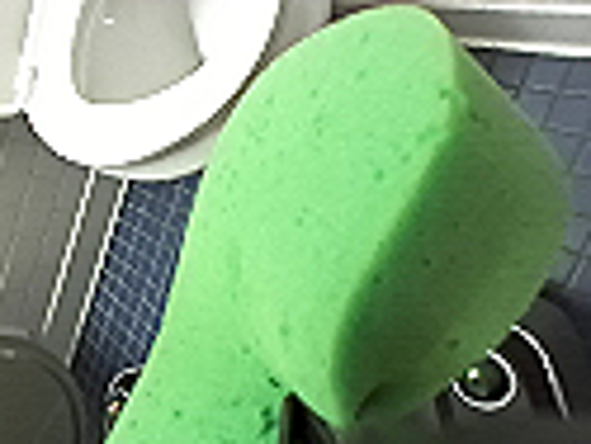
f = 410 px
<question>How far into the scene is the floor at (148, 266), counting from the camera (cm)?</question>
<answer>107.4 centimetres</answer>
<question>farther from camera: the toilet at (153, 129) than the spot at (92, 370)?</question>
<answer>no</answer>
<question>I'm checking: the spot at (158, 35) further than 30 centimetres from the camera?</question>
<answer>yes</answer>
